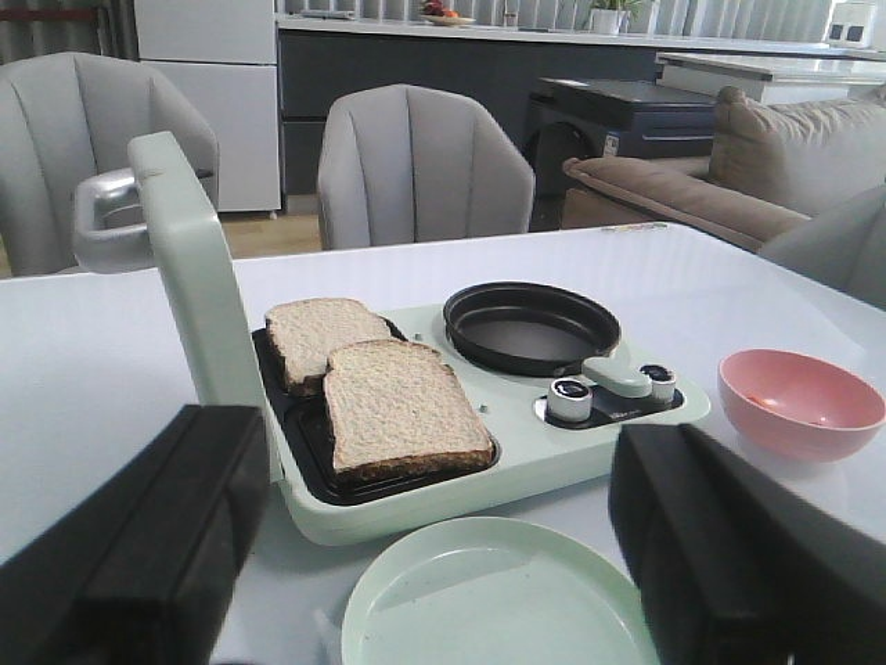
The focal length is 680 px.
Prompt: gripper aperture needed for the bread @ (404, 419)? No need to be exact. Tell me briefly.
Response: The breadth of the bread @ (404, 419) is about 4 inches.

